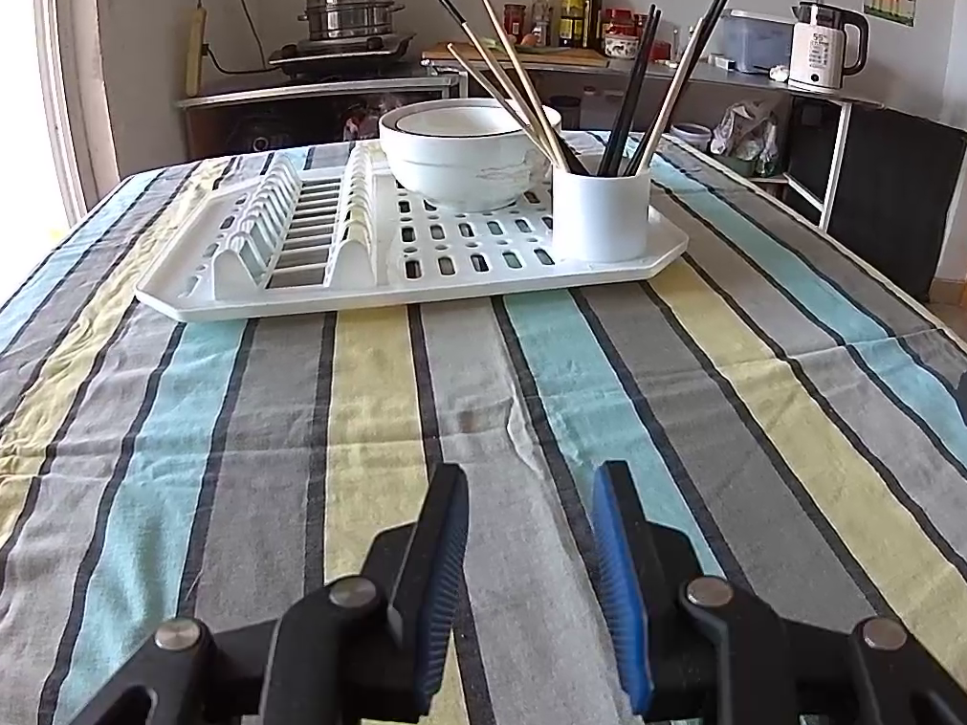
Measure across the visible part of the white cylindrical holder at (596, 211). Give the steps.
Actual size ≈ 6.5 cm
Opposite edges: (553, 215), (648, 218)
Size in the image = √((648 - 553)² + (218 - 215)²) = 95 px
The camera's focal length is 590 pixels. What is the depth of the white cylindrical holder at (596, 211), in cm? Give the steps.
Distance = focal length × actual size / size in the image = 590 × 6.5 / 95 = 40.4 cm
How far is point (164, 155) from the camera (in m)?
1.215
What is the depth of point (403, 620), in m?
0.075
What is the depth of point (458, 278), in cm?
37.7
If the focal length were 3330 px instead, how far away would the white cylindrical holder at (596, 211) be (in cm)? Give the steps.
Distance = focal length × actual size / size in the image = 3330 × 6.5 / 95 = 227.8 cm
